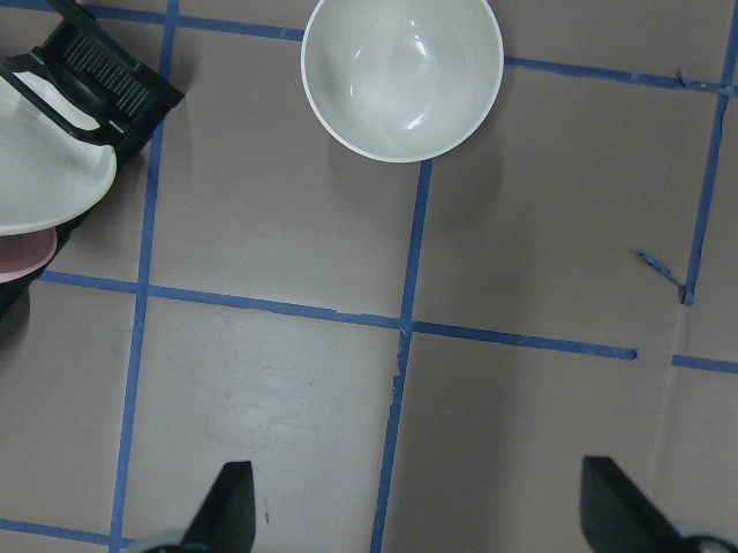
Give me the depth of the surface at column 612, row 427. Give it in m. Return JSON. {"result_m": 0.477}
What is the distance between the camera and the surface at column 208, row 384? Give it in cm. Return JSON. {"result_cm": 48.7}
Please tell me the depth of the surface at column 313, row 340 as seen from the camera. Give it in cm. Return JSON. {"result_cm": 48.2}
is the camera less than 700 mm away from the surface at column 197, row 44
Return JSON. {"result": true}
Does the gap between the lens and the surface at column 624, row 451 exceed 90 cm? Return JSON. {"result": false}
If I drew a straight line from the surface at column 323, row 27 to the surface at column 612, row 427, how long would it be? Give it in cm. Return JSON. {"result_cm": 41.9}
